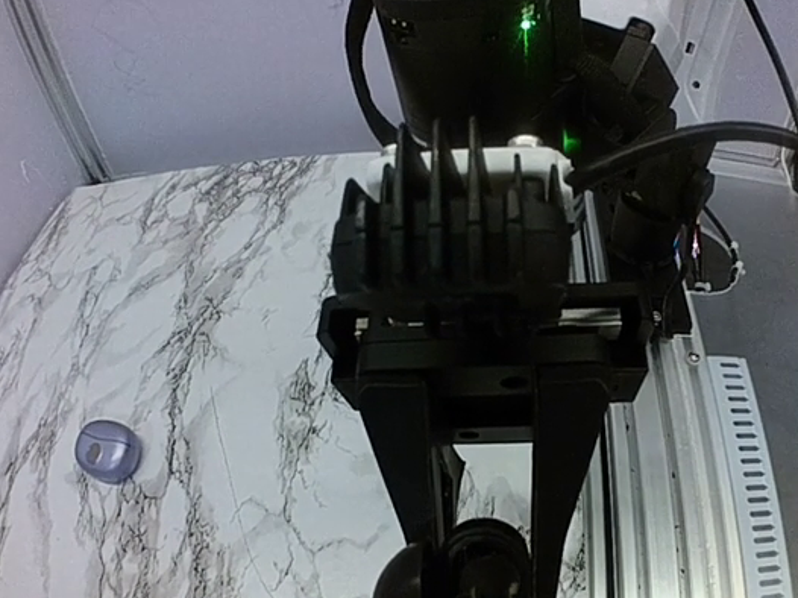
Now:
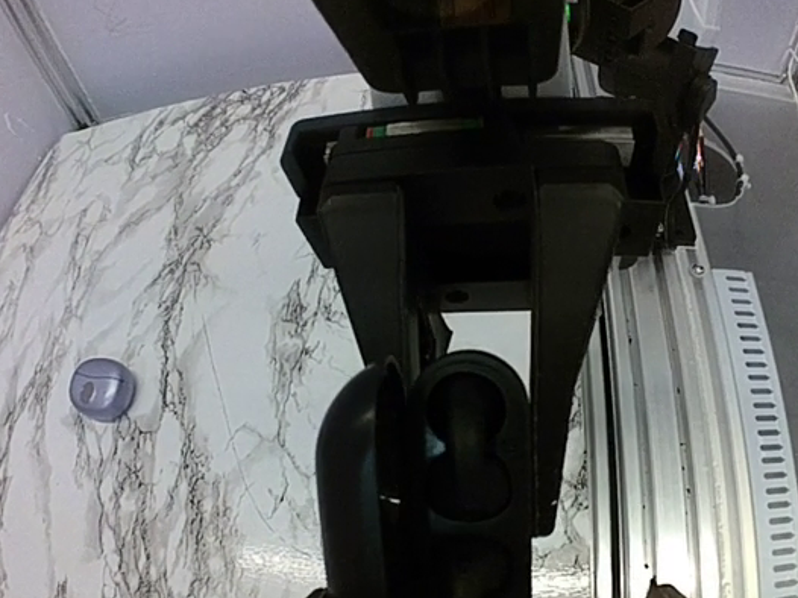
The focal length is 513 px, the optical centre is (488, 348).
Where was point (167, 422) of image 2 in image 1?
[173, 490]
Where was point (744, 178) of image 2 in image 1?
[738, 264]
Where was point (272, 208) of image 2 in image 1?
[281, 285]
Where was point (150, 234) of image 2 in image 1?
[160, 299]
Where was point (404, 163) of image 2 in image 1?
moved
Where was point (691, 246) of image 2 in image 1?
[687, 334]
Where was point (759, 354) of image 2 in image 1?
[751, 438]
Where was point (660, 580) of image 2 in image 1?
out of view
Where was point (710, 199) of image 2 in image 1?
[706, 286]
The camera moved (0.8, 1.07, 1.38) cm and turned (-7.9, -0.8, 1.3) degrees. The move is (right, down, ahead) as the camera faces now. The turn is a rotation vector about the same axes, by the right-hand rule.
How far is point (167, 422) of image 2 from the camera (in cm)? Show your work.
Same point in image 1: (173, 490)
Lens distortion: too large to triangulate
Depth by eye ≈ 32.9 cm
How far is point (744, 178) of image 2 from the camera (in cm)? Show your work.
Same point in image 1: (738, 264)
Lens distortion: too large to triangulate
Depth by eye ≈ 43.0 cm
